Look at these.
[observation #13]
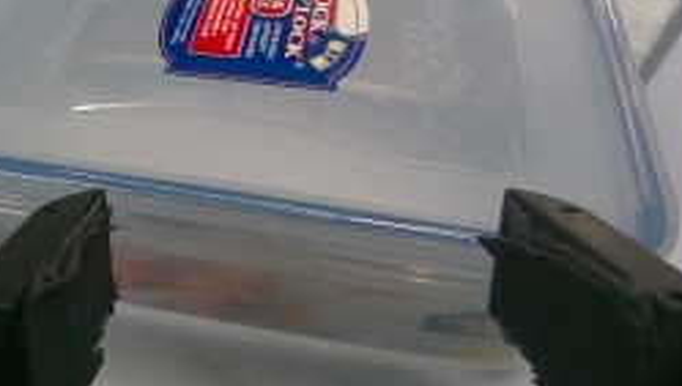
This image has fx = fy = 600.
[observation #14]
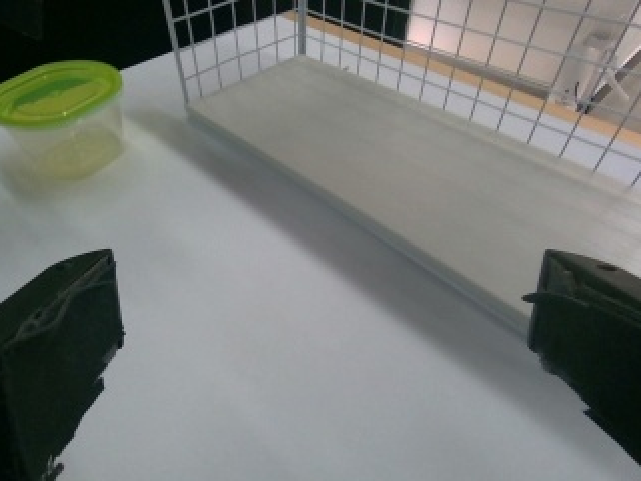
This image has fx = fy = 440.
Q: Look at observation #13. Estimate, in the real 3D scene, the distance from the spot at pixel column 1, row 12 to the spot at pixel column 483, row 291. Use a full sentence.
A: The Euclidean distance from the spot at pixel column 1, row 12 to the spot at pixel column 483, row 291 measures 14.7 cm.
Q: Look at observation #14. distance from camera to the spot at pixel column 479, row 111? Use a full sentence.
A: The estimated depth of the spot at pixel column 479, row 111 from the camera is 40.0 cm.
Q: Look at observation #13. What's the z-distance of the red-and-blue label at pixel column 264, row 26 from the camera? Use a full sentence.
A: The estimated depth of the red-and-blue label at pixel column 264, row 26 from the camera is 15.7 cm.
